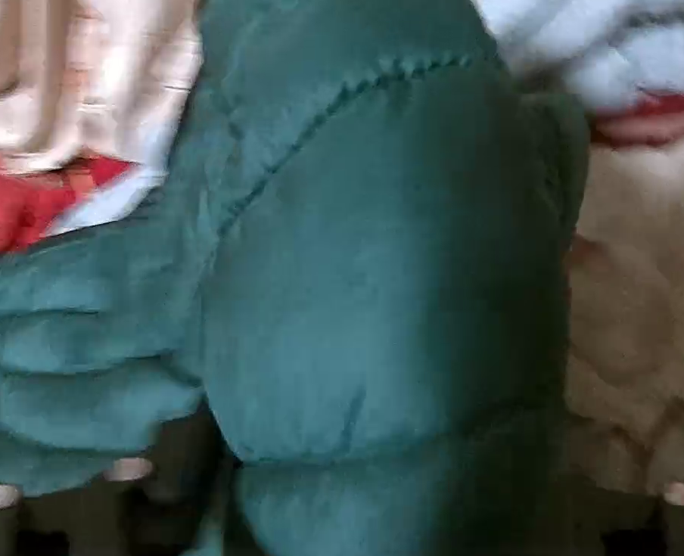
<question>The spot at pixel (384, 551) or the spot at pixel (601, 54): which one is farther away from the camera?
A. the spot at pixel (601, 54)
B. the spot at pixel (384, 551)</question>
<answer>A. the spot at pixel (601, 54)</answer>
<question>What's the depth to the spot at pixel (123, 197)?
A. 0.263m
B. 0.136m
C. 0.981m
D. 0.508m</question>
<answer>D. 0.508m</answer>
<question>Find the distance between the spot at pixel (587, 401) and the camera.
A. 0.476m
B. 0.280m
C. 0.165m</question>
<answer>C. 0.165m</answer>
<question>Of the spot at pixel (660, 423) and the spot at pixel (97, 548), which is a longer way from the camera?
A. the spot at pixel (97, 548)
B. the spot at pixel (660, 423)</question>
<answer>B. the spot at pixel (660, 423)</answer>
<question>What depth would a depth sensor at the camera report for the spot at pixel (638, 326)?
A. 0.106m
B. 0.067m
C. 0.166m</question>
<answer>C. 0.166m</answer>
